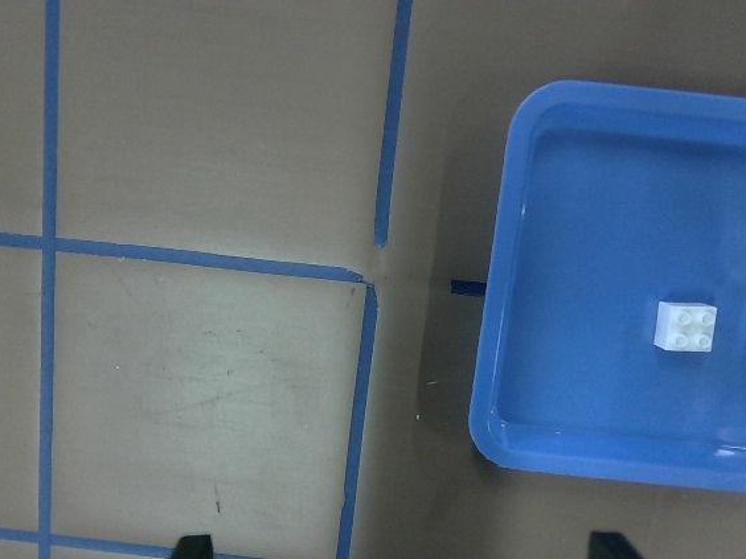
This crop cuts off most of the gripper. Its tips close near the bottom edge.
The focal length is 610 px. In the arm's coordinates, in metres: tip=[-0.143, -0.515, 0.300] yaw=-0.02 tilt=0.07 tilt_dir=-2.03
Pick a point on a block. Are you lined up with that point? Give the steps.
Block: pixel (684, 324)
Spot straight below the gripper: (386, 327)
Error right in the picture: about 0.208 m
Error up in the picture: about 0.006 m
Picture right, in the arm's axes = (cos(yaw), sin(yaw)) = (cos(-0.02), sin(-0.02)) = (1.000, -0.020)
Picture up, in the arm's axes = (-sin(yaw), cos(yaw)) = (0.020, 1.000)
Move = error right * picture right + error up * picture up = 0.208 * (1.000, -0.020) + 0.006 * (0.020, 1.000) = (0.208, 0.002) m
Goal = tip + move = (-0.143, -0.515) + (0.208, 0.002) = (0.065, -0.513) m
Length of the move = sqrt(0.208^2 + 0.002^2) = 0.208 m
Lined up (within 0.02 m)? 0.208 >= 0.02, so no
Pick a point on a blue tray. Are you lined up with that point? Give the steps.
Blue tray: pixel (639, 190)
Spot straight below the gripper: (386, 327)
Error right in the picture: about 0.178 m
Error up in the picture: about 0.099 m
Picture right, in the arm's axes = (cos(yaw), sin(yaw)) = (cos(-0.02), sin(-0.02)) = (1.000, -0.020)
Picture up, in the arm's axes = (-sin(yaw), cos(yaw)) = (0.020, 1.000)
Move = error right * picture right + error up * picture up = 0.178 * (1.000, -0.020) + 0.099 * (0.020, 1.000) = (0.180, 0.095) m
Goal = tip + move = (-0.143, -0.515) + (0.180, 0.095) = (0.037, -0.420) m
Length of the move = sqrt(0.180^2 + 0.095^2) = 0.204 m
Lined up (within 0.02 m)? 0.204 >= 0.02, so no
